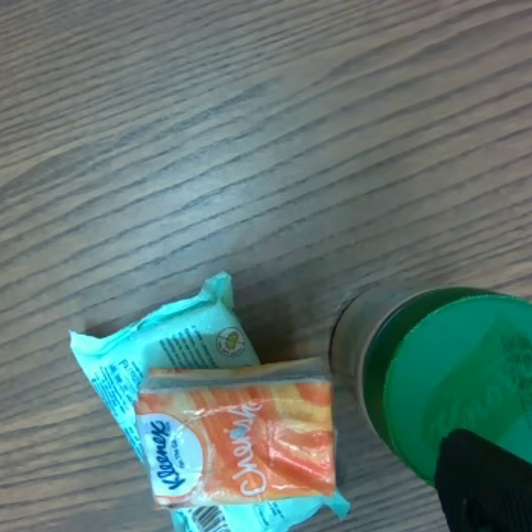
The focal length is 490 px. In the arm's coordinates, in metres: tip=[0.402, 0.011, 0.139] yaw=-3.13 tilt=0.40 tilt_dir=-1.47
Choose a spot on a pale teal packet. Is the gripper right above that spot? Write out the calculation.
Pale teal packet: at (189, 336)
Spot straight below the gripper: (214, 348)
Gap right in the image: about -0.010 m
Gap up in the image: about 0.005 m
Image right, in the arm's axes = (cos(yaw), sin(yaw)) = (cos(-3.13), sin(-3.13)) = (-1.000, -0.012)
Image up, in the arm's axes = (-sin(yaw), cos(yaw)) = (0.012, -1.000)
Move = gap right * image right + gap up * image up = -0.010 * (-1.000, -0.012) + 0.005 * (0.012, -1.000) = (0.010, -0.005) m
Goal = tip + move = (0.402, 0.011) + (0.010, -0.005) = (0.412, 0.006) m
Length of the move = sqrt(0.010^2 + (-0.005)^2) = 0.011 m
Lined up (within 0.02 m)? 0.011 < 0.02, so yes
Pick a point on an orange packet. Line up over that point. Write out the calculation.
Orange packet: at (233, 423)
Spot straight below the gripper: (214, 348)
Gap right in the image: about 0.008 m
Gap up in the image: about -0.021 m
Image right, in the arm's axes = (cos(yaw), sin(yaw)) = (cos(-3.13), sin(-3.13)) = (-1.000, -0.012)
Image up, in the arm's axes = (-sin(yaw), cos(yaw)) = (0.012, -1.000)
Move = gap right * image right + gap up * image up = 0.008 * (-1.000, -0.012) + (-0.021) * (0.012, -1.000) = (-0.008, 0.021) m
Goal = tip + move = (0.402, 0.011) + (-0.008, 0.021) = (0.394, 0.032) m
Length of the move = sqrt((-0.008)^2 + 0.021^2) = 0.022 m
Already lined up (within 0.02 m)? 0.022 >= 0.02, so no
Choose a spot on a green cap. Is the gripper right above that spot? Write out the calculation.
Green cap: at (490, 370)
Spot straight below the gripper: (214, 348)
Gap right in the image: about 0.086 m
Gap up in the image: about 0.004 m
Image right, in the arm's axes = (cos(yaw), sin(yaw)) = (cos(-3.13), sin(-3.13)) = (-1.000, -0.012)
Image up, in the arm's axes = (-sin(yaw), cos(yaw)) = (0.012, -1.000)
Move = gap right * image right + gap up * image up = 0.086 * (-1.000, -0.012) + 0.004 * (0.012, -1.000) = (-0.086, -0.005) m
Goal = tip + move = (0.402, 0.011) + (-0.086, -0.005) = (0.316, 0.006) m
Length of the move = sqrt((-0.086)^2 + (-0.005)^2) = 0.086 m
Lined up (within 0.02 m)? 0.086 >= 0.02, so no
